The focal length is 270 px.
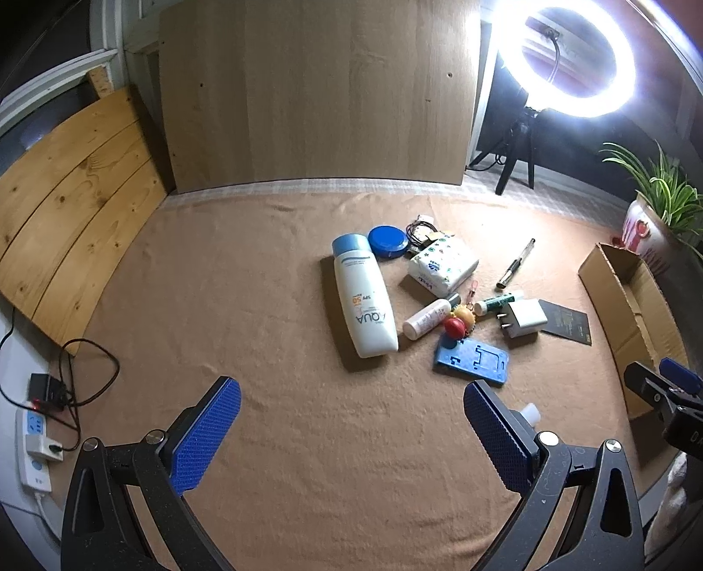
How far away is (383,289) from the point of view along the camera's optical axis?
26.9 centimetres

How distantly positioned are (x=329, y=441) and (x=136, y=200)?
0.51 meters

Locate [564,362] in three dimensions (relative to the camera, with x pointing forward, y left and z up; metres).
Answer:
(0.239, -0.248, -0.074)

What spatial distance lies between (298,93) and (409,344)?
1.346 ft

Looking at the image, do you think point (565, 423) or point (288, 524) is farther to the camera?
point (565, 423)

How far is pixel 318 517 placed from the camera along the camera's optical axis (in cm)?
16.1

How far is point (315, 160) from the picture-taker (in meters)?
0.42

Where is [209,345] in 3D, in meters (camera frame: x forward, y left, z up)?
(0.250, 0.148, -0.048)

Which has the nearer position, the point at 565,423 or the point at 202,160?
the point at 565,423

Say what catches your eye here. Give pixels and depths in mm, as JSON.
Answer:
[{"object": "wood panel", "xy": [317, 92], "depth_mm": 337}, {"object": "blue round tin", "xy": [387, 242], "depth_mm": 325}, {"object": "white sunscreen bottle", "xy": [362, 299], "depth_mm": 255}]

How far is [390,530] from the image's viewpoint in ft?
0.51

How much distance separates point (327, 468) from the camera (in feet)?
0.61

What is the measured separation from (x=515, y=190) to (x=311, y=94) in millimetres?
445

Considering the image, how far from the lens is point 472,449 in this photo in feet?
0.64

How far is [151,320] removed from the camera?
26.3 cm

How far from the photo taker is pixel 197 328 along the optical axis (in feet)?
0.86

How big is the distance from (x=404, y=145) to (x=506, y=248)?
24.1 centimetres

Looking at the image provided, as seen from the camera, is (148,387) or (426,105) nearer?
(148,387)
